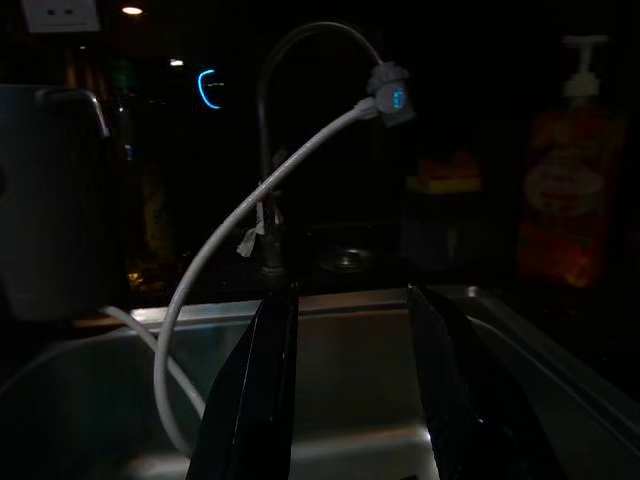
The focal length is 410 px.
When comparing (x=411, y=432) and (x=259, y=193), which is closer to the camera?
(x=259, y=193)

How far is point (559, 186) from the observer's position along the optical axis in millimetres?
437

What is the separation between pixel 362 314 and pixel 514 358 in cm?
16.3

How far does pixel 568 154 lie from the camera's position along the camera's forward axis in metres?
0.428

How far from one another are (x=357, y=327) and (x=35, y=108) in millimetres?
391

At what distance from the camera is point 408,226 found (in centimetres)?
53.9

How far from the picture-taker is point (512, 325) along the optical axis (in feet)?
1.375

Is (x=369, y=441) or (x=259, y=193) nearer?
(x=259, y=193)

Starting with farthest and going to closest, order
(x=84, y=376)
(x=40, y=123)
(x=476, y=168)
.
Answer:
1. (x=476, y=168)
2. (x=84, y=376)
3. (x=40, y=123)

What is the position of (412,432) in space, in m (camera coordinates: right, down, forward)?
(0.114, 0.244, 0.494)

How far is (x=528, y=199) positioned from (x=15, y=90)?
52.6cm

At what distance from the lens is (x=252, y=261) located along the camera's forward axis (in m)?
0.550

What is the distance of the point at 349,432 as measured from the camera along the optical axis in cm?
49.3

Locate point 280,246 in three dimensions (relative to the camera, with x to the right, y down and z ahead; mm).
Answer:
(-48, 17, 506)

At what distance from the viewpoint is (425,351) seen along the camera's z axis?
95 millimetres

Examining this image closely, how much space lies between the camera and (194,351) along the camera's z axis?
18.16 inches

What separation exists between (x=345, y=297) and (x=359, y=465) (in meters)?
0.195

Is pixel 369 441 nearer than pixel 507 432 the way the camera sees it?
No

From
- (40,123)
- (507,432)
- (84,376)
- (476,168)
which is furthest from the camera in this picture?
(476,168)

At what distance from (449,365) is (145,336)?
0.438m

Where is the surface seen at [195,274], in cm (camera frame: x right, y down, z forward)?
(-11.3, 3.8, 37.2)

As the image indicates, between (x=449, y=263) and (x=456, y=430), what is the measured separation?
46.5 centimetres

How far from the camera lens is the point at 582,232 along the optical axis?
431 mm
